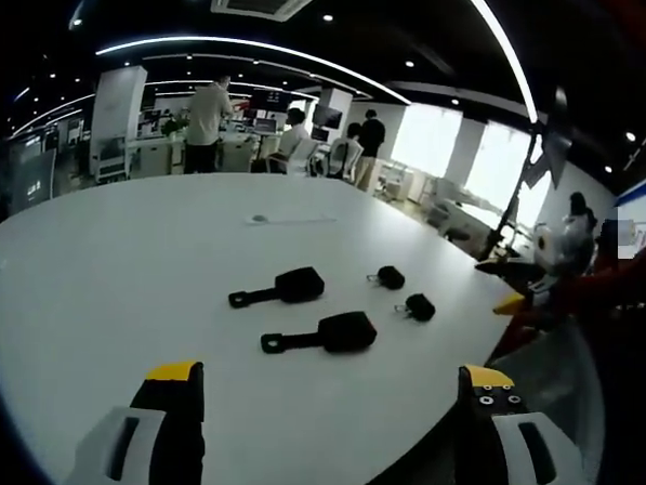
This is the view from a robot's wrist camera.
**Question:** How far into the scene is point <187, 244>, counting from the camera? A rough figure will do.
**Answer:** About 420 millimetres.

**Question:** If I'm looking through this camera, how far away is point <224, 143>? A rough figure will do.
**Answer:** Depth: 2530 millimetres.

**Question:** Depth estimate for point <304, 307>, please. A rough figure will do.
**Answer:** 347 millimetres, roughly.

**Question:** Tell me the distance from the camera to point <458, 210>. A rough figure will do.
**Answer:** 1976 millimetres, roughly.

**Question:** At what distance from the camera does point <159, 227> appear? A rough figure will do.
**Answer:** The camera is 449 millimetres from point <159, 227>.

